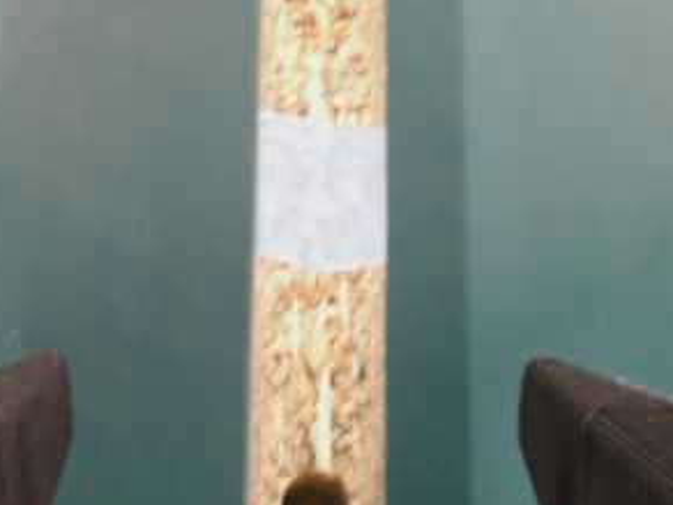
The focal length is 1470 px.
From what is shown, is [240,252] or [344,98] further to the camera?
[240,252]

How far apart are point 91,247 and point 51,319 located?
13 millimetres

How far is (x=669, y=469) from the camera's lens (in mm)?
112

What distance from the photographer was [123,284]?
0.226 metres

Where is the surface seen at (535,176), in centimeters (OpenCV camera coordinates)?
(3.2, -1.2, 23.8)

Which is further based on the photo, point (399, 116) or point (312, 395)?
point (399, 116)

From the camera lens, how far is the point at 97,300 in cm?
22.5

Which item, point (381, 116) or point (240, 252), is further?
point (240, 252)

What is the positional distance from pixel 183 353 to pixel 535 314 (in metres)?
0.055

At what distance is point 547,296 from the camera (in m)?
0.232

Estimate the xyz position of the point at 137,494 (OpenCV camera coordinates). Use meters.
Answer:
(-0.030, 0.036, 0.216)

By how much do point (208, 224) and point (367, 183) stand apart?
5.6cm

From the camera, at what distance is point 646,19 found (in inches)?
9.78

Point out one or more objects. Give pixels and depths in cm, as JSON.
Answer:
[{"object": "wooden board", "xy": [319, 254], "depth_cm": 17.5}]

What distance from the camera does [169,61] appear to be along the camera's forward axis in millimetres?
238

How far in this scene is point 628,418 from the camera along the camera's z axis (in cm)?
12.8

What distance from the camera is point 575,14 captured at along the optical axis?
24.7cm

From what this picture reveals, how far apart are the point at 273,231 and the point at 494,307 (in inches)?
2.52
